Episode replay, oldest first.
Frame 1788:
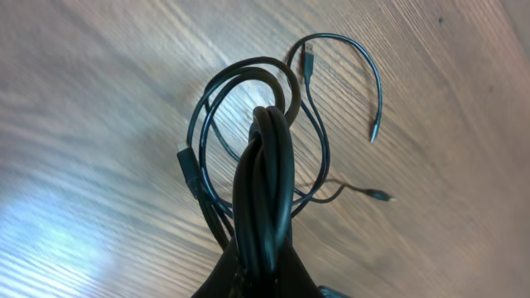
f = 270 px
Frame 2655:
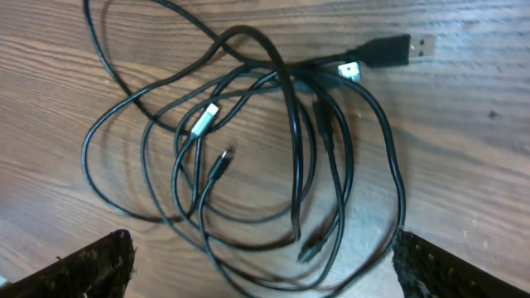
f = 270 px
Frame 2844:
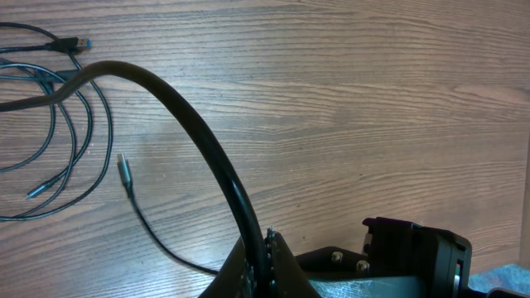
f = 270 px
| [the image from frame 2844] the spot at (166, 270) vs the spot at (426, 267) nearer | spot at (426, 267) |
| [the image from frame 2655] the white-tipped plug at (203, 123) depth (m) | 0.220 |
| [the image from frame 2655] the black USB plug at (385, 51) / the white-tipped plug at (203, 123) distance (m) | 0.142 |
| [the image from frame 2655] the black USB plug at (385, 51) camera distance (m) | 0.163 |
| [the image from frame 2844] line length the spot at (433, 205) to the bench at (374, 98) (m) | 0.267 |
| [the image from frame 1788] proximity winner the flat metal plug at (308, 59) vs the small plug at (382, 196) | flat metal plug |
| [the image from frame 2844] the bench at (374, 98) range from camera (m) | 0.482 |
